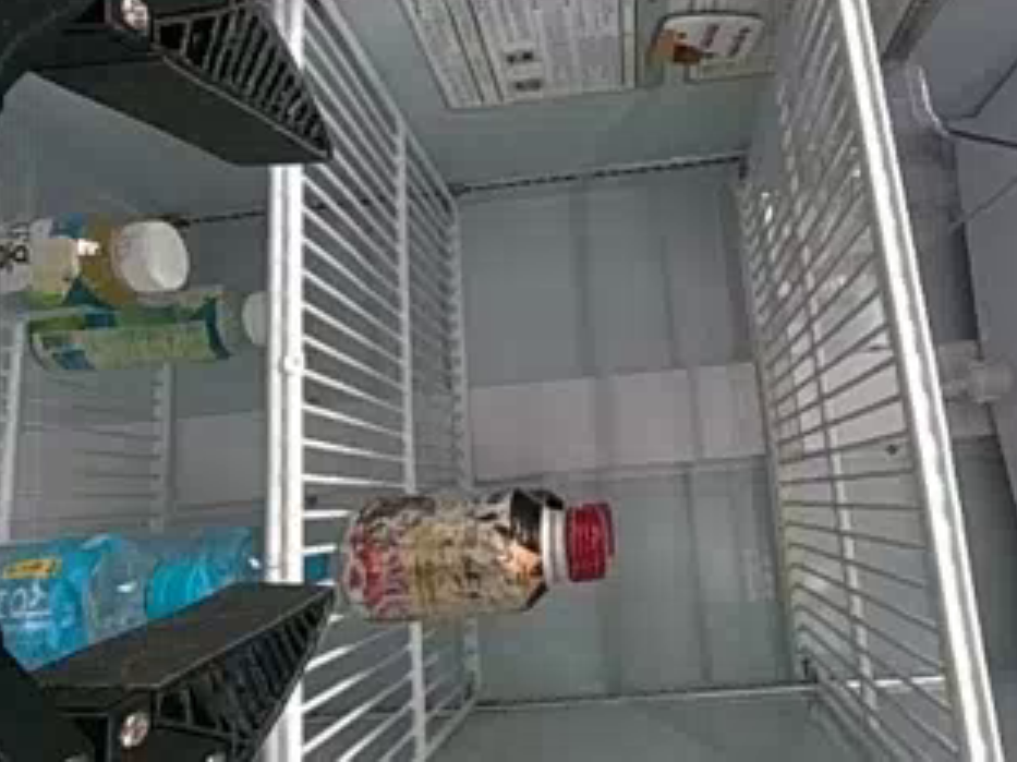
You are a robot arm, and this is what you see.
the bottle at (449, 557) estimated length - 5.3 inches.
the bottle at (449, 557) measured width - 2.3 inches.
